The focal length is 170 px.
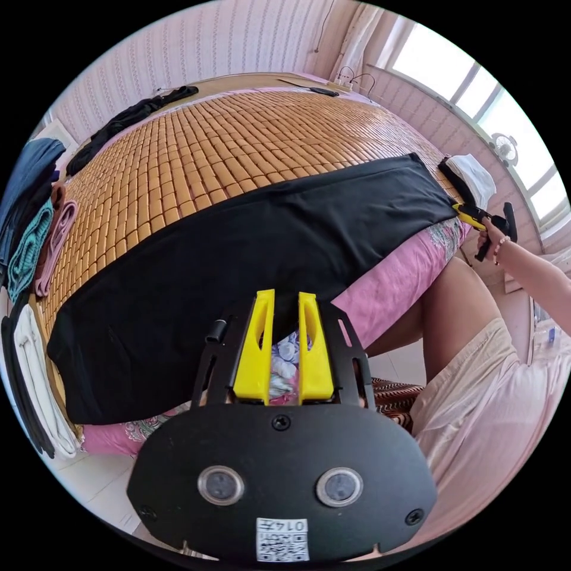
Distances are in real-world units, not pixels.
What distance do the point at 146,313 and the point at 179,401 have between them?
0.361 feet

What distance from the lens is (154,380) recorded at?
0.467ft

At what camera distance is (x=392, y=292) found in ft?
0.73

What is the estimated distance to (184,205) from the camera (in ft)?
0.67

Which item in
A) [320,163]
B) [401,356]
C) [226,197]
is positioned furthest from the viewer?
[401,356]

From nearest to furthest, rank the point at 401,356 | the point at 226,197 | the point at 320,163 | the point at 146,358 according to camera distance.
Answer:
1. the point at 146,358
2. the point at 226,197
3. the point at 320,163
4. the point at 401,356

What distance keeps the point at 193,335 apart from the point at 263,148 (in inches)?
14.14

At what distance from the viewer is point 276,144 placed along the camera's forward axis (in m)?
0.28

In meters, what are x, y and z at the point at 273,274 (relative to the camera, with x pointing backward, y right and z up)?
(-0.190, -0.015, 0.019)

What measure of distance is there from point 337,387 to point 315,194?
256 millimetres

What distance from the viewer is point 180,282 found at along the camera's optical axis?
0.558ft

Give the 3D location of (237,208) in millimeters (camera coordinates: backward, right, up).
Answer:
(-204, -68, 111)

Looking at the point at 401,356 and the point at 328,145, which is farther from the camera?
the point at 401,356

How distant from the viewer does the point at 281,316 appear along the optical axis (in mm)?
182

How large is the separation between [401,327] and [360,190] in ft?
1.27

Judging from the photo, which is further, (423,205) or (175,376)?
(423,205)

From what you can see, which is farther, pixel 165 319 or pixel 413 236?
pixel 413 236

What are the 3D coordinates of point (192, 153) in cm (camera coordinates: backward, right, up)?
(-24.6, -20.0, 28.9)

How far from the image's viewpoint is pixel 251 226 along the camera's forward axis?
0.654 ft

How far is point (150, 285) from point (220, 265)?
9.5 cm

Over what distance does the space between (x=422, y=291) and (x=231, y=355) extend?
35.2cm

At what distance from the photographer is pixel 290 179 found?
24.2cm

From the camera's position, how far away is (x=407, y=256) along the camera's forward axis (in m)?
0.24
